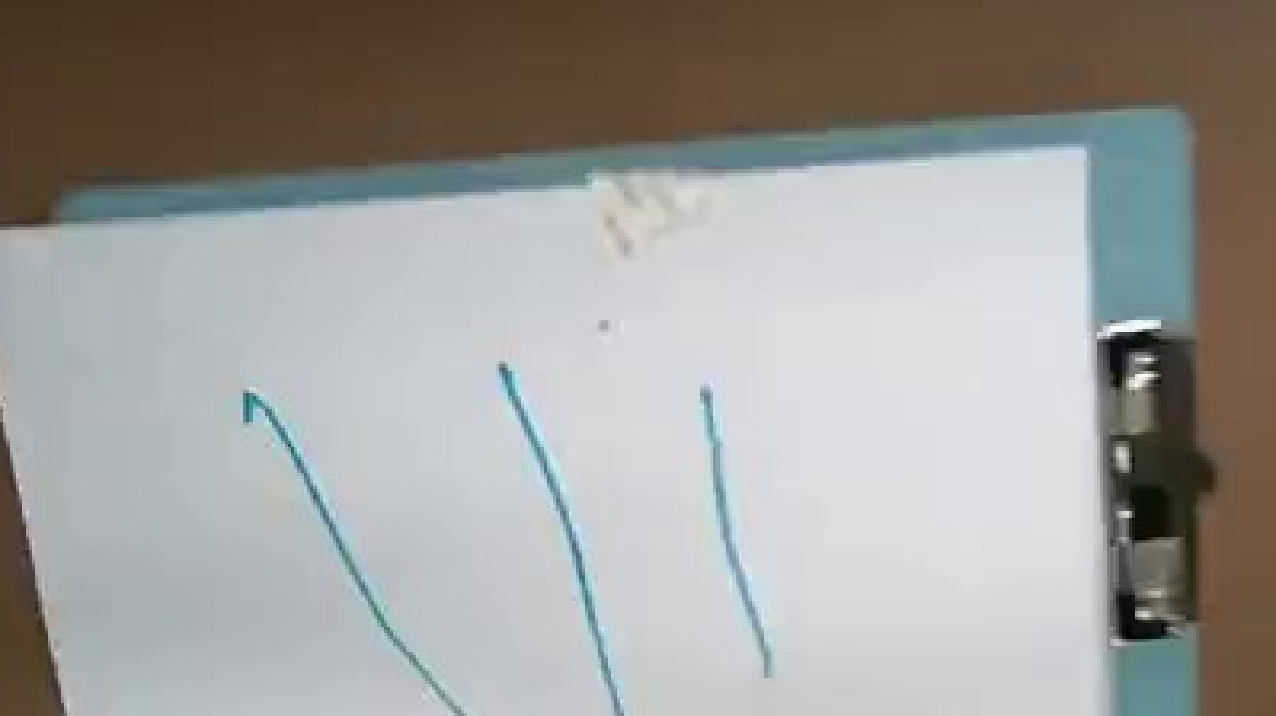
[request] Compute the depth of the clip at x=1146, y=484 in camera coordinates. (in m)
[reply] 0.377 metres
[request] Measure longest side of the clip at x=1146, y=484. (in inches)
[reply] 3.8 inches
